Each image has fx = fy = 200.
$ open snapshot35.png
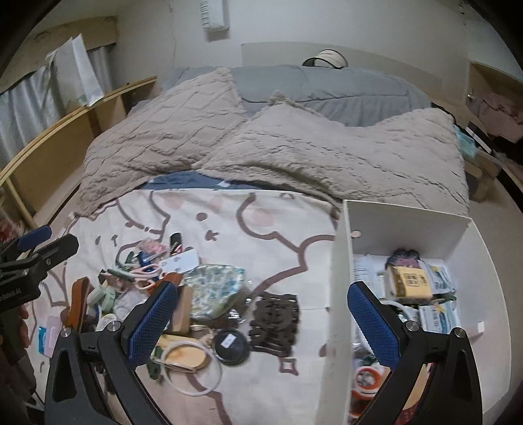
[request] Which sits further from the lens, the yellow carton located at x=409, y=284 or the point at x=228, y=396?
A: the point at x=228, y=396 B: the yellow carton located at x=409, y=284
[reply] B
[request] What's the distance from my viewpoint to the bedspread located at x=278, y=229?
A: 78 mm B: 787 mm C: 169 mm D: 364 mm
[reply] D
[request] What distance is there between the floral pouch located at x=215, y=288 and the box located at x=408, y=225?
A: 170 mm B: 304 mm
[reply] B
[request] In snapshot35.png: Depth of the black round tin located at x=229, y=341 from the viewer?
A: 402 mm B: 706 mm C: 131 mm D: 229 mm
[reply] D
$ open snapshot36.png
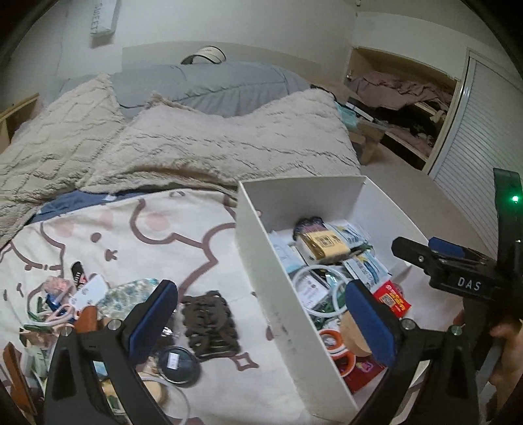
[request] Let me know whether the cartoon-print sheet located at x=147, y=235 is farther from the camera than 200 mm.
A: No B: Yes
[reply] B
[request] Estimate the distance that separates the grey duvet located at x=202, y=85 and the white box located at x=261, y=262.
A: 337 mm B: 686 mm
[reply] B
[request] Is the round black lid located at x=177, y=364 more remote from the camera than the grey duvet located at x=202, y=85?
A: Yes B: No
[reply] B
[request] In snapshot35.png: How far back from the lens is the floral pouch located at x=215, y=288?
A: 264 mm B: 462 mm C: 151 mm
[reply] A
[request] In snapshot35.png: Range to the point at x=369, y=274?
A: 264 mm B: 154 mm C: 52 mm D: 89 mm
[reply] A
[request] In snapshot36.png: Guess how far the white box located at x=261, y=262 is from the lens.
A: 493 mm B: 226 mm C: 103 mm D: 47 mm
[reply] B
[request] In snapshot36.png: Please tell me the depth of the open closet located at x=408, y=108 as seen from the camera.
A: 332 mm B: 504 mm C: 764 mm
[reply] C
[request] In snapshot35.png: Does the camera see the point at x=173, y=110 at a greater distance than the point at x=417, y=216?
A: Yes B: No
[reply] A
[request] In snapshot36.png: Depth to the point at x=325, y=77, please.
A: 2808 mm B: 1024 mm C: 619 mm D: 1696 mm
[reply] B
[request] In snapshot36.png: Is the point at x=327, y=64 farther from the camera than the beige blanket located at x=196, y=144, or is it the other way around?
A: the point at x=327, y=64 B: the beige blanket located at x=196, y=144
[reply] A
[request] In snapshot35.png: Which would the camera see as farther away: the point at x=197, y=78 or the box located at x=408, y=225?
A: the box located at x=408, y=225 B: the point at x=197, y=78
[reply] B
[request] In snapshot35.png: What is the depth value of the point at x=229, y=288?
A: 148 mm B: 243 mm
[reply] B
